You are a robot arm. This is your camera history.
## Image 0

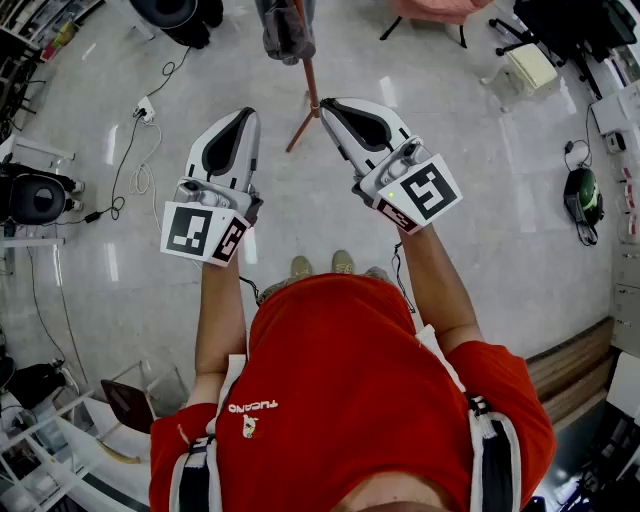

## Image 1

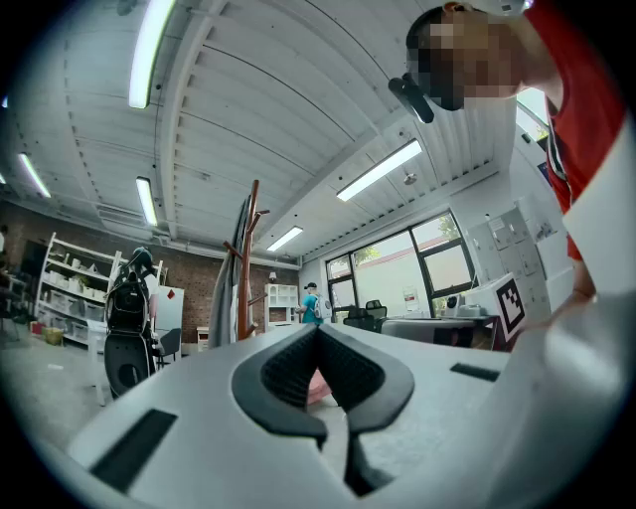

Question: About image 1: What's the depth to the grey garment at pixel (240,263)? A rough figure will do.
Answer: 0.5m

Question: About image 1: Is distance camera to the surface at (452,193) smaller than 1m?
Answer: nope

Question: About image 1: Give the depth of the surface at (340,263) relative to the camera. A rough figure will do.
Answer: 4.2m

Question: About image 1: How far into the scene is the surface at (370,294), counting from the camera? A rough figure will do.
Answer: 3.4m

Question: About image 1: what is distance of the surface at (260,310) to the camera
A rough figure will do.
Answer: 3.5m

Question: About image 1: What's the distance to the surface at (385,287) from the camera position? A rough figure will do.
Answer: 3.2m

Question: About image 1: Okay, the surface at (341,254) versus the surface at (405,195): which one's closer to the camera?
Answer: the surface at (405,195)

